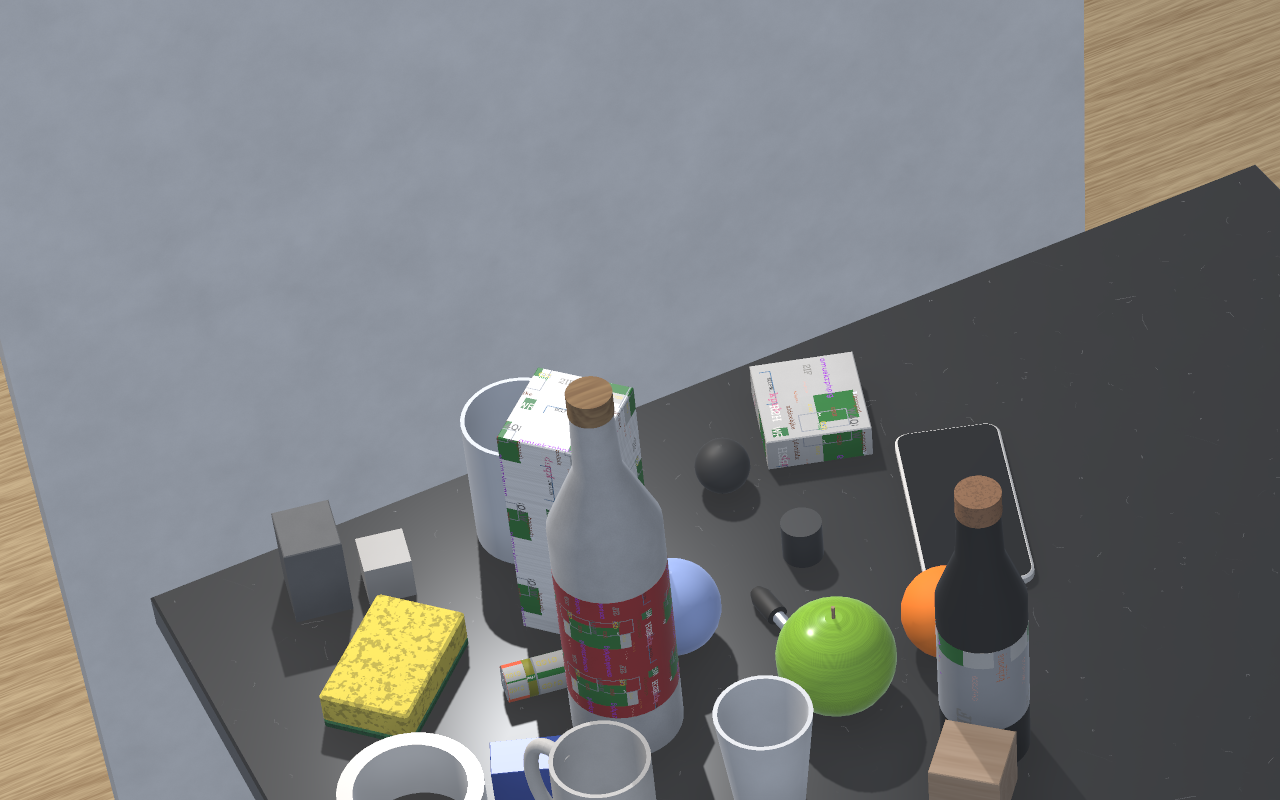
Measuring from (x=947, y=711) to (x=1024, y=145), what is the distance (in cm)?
85.1

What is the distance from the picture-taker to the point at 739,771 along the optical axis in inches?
100.87

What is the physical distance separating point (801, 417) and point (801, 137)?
0.430 m

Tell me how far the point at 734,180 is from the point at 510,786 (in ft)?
2.448

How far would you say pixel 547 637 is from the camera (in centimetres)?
274.6

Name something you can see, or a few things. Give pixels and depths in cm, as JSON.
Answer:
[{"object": "plug", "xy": [769, 606], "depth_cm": 273.1}]

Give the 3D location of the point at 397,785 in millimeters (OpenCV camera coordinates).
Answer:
(-161, 257, 2642)

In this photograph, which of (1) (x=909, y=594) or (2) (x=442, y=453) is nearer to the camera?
(1) (x=909, y=594)

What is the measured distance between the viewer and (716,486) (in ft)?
9.236

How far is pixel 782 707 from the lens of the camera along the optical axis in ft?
8.501

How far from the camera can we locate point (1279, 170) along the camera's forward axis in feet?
13.401

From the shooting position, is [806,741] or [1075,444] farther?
[1075,444]

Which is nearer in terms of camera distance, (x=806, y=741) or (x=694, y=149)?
(x=806, y=741)

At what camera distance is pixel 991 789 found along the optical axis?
8.395 feet

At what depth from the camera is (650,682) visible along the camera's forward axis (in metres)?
2.617

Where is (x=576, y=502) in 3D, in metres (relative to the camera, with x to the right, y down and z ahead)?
(-0.040, 0.065, 2.524)

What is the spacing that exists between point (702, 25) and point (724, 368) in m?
0.361

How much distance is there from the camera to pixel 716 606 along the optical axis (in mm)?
2696
